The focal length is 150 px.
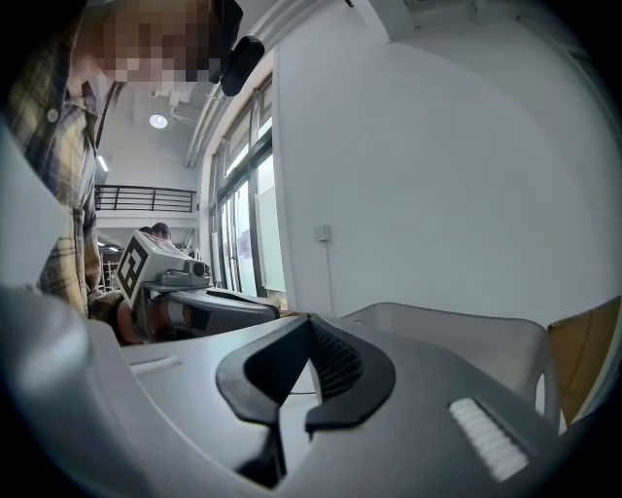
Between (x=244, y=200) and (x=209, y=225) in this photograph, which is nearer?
(x=244, y=200)

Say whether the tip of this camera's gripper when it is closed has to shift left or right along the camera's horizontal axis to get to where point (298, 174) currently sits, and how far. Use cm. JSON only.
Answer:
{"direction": "left", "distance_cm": 7.5}

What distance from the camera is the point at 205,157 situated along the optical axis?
343.2 cm

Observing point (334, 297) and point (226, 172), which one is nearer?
point (334, 297)

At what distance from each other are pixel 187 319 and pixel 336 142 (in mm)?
906

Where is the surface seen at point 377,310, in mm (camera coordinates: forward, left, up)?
(341, -169, -169)

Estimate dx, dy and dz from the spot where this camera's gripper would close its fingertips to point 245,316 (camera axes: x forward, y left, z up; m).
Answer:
(0.004, 0.049, -0.007)

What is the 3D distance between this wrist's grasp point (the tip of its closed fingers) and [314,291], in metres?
0.78

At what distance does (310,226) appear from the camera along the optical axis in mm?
852

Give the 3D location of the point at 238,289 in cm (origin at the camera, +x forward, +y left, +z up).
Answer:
(234.4, 126.3, -77.1)

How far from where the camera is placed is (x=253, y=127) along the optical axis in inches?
74.41

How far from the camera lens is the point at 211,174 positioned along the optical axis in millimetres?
3553

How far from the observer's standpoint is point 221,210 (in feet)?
9.46

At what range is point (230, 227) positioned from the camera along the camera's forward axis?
2.41 metres

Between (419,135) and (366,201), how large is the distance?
1.229ft

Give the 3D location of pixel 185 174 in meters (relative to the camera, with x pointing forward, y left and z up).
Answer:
(3.787, 4.269, 2.374)

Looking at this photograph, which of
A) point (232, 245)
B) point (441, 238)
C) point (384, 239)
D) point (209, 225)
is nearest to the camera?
point (441, 238)

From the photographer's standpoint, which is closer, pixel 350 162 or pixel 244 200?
pixel 350 162

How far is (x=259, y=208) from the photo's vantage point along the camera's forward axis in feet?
6.06

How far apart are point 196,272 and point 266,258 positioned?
5.474 feet

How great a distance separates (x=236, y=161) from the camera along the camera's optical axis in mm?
2595

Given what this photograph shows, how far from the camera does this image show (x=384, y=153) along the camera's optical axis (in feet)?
1.82

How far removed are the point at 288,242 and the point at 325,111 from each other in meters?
0.89

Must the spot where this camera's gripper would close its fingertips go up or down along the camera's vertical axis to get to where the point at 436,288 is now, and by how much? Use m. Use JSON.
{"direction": "down", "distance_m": 0.114}

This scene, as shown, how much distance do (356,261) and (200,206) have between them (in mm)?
4326

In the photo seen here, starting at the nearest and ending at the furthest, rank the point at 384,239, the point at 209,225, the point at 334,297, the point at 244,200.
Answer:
the point at 384,239, the point at 334,297, the point at 244,200, the point at 209,225

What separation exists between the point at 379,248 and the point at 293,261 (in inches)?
21.40
